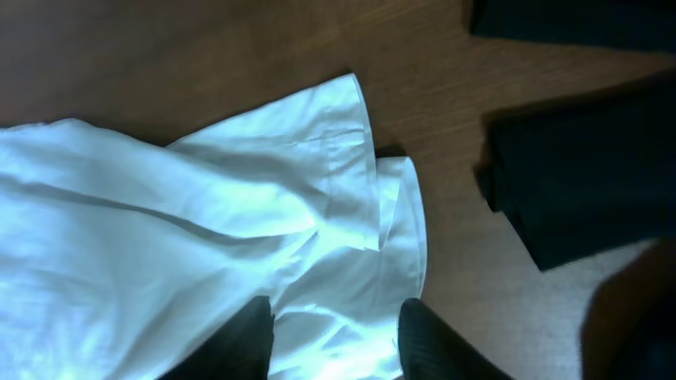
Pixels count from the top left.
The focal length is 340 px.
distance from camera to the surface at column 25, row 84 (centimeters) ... 30.3
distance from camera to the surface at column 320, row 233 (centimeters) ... 24.1
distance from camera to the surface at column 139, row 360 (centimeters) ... 32.2
